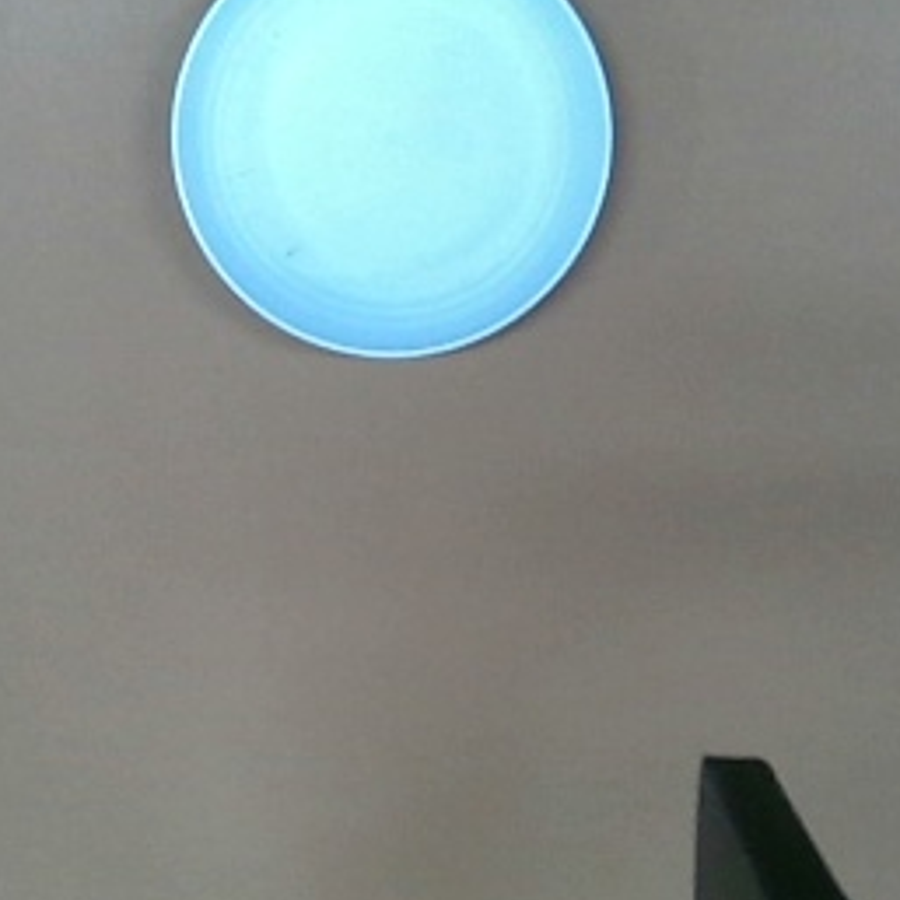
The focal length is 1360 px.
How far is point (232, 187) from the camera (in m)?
0.634
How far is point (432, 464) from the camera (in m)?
0.660
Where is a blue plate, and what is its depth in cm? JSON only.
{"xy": [390, 131], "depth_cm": 63.2}
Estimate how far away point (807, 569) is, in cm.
66.4
